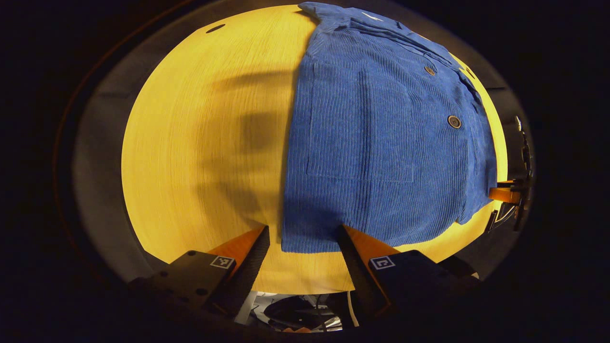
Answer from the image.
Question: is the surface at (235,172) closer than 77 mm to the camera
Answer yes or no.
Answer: No.

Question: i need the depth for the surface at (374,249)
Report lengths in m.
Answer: Maybe 0.089 m.

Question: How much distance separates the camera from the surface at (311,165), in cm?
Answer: Roughly 14.2 cm from the viewpoint.

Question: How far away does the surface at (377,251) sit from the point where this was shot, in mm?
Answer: That's 85 mm.

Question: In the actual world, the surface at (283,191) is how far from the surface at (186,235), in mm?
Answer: Somewhere around 169 mm.

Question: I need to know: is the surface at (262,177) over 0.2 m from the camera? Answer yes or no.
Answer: No.

